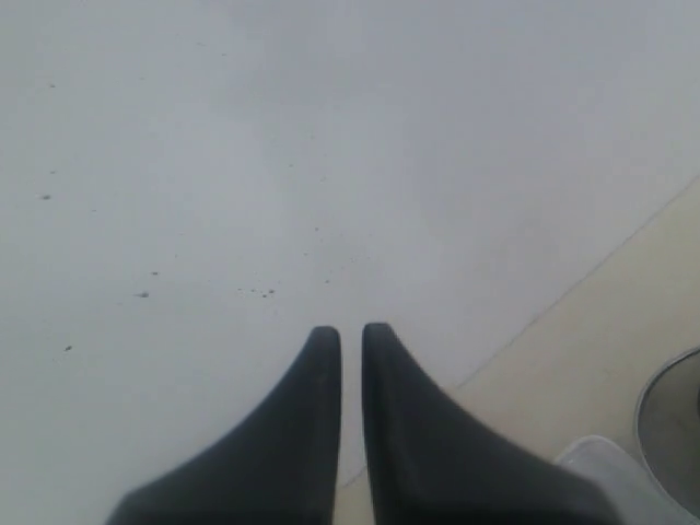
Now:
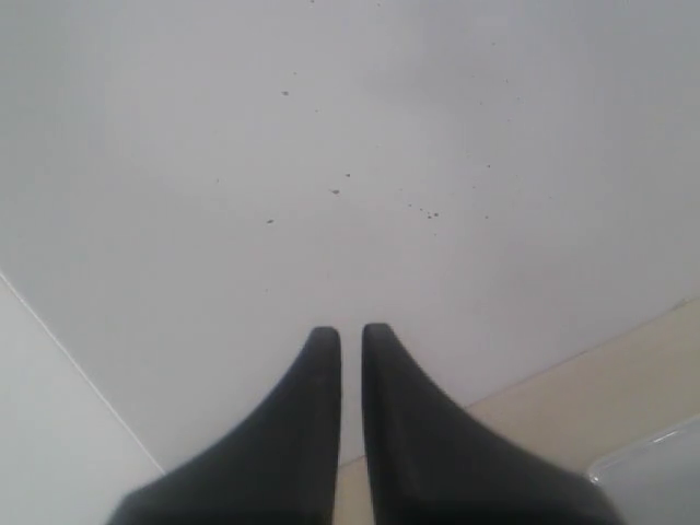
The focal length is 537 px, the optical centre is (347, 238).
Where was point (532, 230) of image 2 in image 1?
[374, 284]
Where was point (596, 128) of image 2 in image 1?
[414, 169]
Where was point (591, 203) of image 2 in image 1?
[426, 244]
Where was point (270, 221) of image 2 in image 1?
[63, 349]
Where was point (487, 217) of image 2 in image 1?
[324, 282]
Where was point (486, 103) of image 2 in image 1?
[294, 164]
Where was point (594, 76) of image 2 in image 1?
[400, 117]
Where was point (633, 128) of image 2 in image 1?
[450, 162]
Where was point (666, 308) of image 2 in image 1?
[520, 326]
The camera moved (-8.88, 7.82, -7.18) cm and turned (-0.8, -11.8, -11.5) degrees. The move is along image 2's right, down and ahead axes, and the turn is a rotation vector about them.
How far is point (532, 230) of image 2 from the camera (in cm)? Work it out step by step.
Same point in image 1: (374, 284)
Lens distortion: small
Corrected for the turn = (374, 284) rotated by (0.8, 11.8, 11.5) degrees = (477, 294)
Shift in y = 294 - 230 = 64 px
Pixels from centre = 294 - 238 = 56 px
Depth = (focal length * move down - pixels from centre * move ahead) / shift = (537 * 7.82 - 56 * (-7.18)) / 64 = (4199.34 - (-402.08)) / 64 = 4601.42 / 64 = 71.9 cm
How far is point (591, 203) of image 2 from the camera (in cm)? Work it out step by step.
Same point in image 1: (426, 244)
Lens distortion: small
Corrected for the turn = (426, 244) rotated by (0.8, 11.8, 11.5) degrees = (541, 265)
Shift in y = 265 - 203 = 62 px
Pixels from centre = 265 - 238 = 27 px
Depth = (focal length * move down - pixels from centre * move ahead) / shift = (537 * 7.82 - 27 * (-7.18)) / 62 = (4199.34 - (-193.86)) / 62 = 4393.2 / 62 = 70.9 cm
